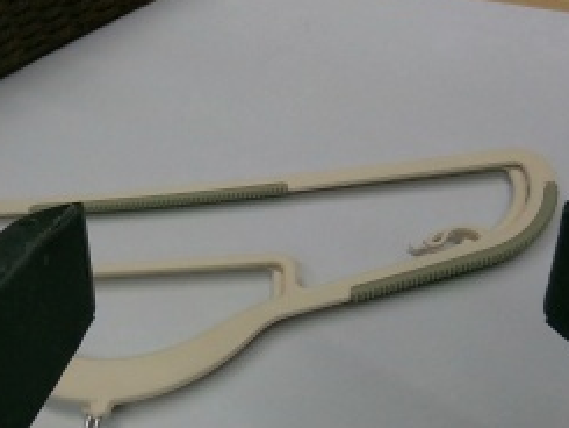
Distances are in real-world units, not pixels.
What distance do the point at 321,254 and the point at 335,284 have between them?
0.023 metres

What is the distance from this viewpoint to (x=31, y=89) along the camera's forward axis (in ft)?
1.326

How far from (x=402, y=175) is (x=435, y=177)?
0.70 inches

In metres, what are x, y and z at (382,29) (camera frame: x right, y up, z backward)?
(0.080, 0.151, -0.408)

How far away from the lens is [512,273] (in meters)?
0.225

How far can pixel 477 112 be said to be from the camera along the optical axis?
12.23 inches

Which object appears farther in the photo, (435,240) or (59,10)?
(59,10)

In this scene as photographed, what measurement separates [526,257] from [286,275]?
10.8 cm

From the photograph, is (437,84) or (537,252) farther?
(437,84)

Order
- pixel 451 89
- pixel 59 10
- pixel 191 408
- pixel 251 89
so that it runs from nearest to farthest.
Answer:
pixel 191 408
pixel 451 89
pixel 251 89
pixel 59 10

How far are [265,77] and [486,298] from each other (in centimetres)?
23.0

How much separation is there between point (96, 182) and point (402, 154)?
0.185m

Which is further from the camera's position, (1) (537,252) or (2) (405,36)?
(2) (405,36)

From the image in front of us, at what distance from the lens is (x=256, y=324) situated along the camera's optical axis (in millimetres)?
218

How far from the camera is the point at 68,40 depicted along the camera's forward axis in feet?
1.491

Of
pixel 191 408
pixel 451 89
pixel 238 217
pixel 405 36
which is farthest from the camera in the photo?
pixel 405 36

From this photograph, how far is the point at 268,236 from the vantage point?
258mm

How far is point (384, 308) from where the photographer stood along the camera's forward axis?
22.0 centimetres

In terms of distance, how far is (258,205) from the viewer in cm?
27.5

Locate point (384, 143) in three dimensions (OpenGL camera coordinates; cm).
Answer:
(5.9, 4.2, -30.1)

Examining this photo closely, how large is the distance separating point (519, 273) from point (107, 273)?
19.1cm

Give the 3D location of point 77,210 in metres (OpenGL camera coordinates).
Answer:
(-0.036, 0.001, -0.088)

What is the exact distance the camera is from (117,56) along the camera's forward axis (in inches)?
16.88
